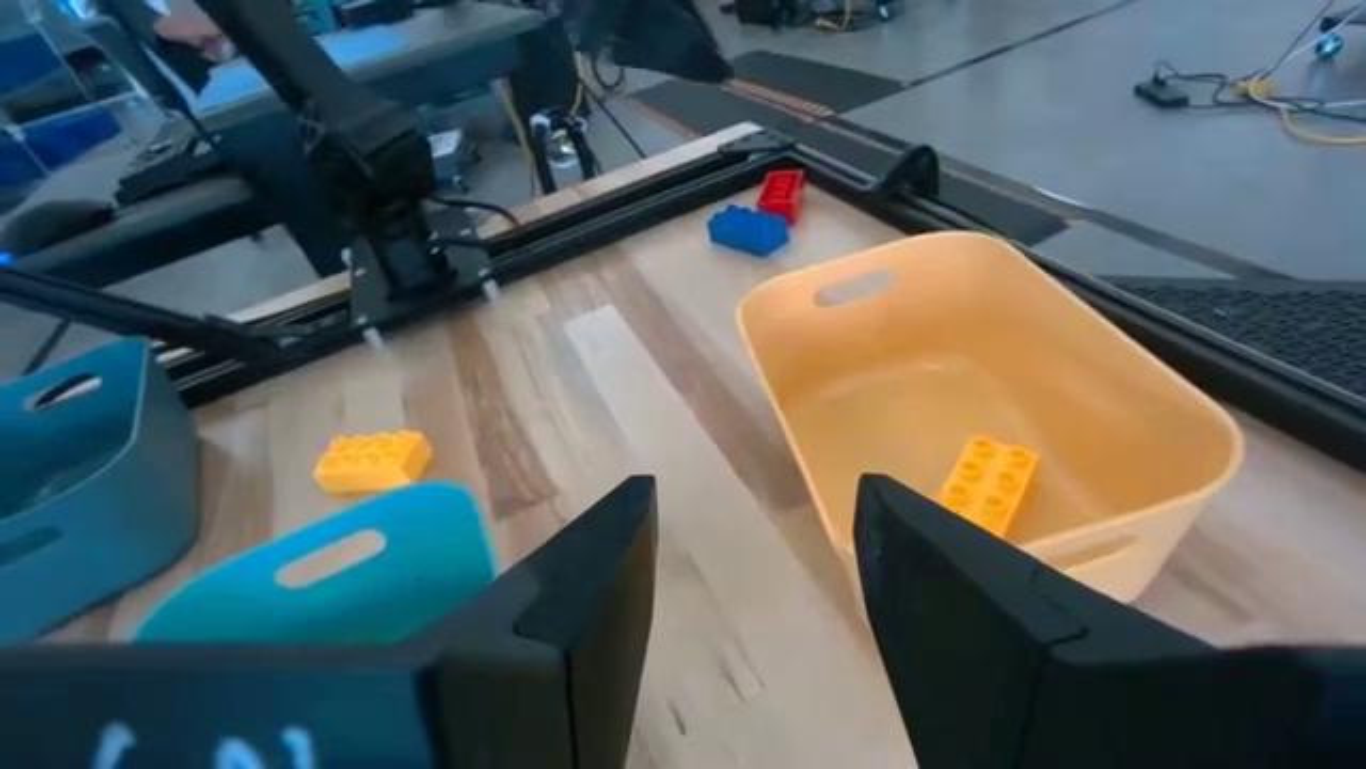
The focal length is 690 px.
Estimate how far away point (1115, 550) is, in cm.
23.2
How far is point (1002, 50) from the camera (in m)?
3.58
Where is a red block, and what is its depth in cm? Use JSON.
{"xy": [780, 195], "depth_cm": 60.1}
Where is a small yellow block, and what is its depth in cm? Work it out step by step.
Pixel: (368, 462)
Endpoints: (316, 467), (431, 458)
Apparent size = √((431 - 316)² + (467 - 458)²) = 115 px
Physical size ≈ 7.2 cm
Distance from the camera = focal length × physical size / apparent size = 690 × 7.2 / 115 = 43.2 cm
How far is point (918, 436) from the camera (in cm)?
36.6
